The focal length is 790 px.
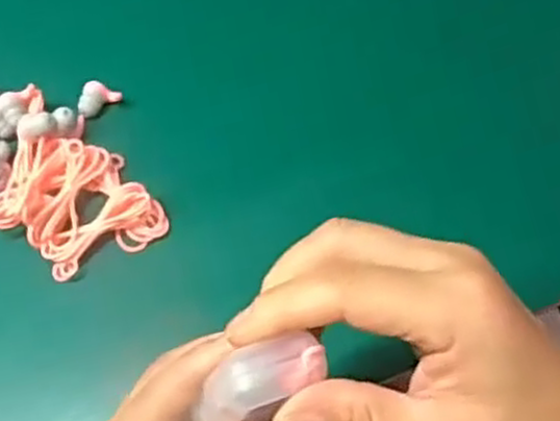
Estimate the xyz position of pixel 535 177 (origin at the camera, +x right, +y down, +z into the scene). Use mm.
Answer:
(167, -23, 539)

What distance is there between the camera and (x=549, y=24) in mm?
506

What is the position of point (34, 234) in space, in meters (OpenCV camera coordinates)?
(-0.120, 0.012, 0.377)

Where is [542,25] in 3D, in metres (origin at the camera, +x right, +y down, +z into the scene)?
(0.164, -0.117, 0.509)

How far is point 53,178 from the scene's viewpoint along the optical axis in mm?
391

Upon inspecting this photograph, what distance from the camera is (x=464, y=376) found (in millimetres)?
249

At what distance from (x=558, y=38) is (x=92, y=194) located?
12.03 inches

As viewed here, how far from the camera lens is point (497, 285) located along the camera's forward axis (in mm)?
260

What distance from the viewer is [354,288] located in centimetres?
25.0

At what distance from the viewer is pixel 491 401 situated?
0.250 meters

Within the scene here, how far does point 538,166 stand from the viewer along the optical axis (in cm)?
53.6

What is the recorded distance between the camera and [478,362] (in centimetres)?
24.6

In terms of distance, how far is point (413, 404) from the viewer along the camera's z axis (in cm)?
25.3
